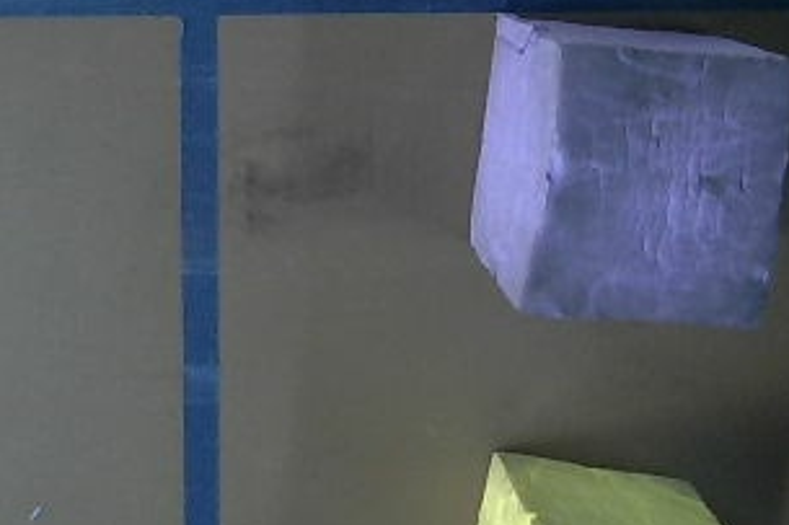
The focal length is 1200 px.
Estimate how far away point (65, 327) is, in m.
0.330
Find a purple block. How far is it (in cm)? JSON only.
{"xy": [635, 146], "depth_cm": 26.7}
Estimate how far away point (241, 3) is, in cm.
31.3
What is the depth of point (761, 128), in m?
0.267
